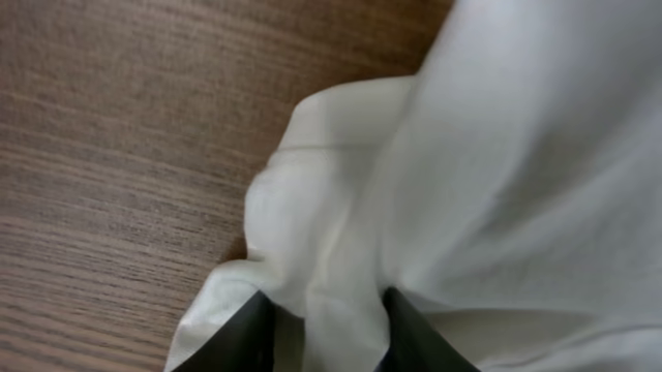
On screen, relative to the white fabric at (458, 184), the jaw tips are lower.
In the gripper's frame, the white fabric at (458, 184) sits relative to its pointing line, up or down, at 0.035m up.
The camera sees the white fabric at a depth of 0.085m.
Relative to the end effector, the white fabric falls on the right.
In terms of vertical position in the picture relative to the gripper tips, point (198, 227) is further up.
